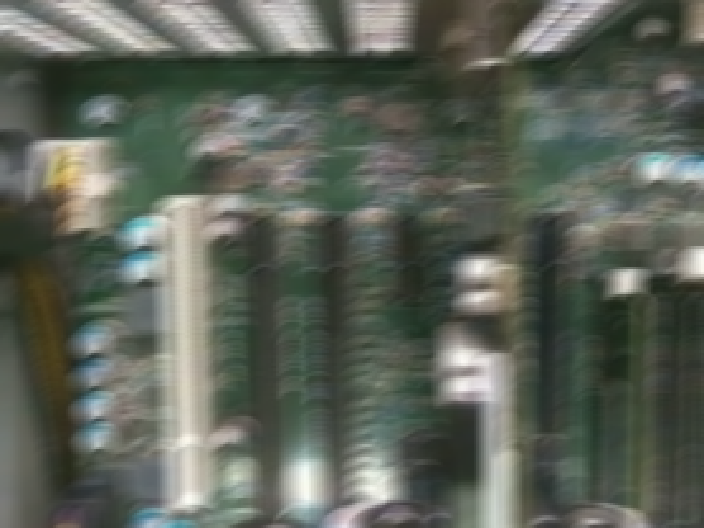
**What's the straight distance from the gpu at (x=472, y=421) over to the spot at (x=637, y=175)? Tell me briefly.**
About 4.4 inches.

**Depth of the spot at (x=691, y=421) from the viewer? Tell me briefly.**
Close to 8.4 inches.

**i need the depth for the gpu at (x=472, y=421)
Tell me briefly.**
I'd estimate 5.3 inches.

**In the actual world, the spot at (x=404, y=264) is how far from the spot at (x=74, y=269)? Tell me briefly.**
Straight line: 3.7 inches.

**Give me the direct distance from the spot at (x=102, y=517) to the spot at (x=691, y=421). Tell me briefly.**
About 6.7 inches, straight-line.

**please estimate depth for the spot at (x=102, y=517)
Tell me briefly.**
Maybe 8.3 inches.

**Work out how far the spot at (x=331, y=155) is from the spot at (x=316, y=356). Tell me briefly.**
I'd say 2.3 inches.

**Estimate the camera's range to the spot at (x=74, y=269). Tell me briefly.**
8.7 inches from the camera.

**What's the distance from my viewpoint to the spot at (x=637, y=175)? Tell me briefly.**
Estimated at 8.3 inches.

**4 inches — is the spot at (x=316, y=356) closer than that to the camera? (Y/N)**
N

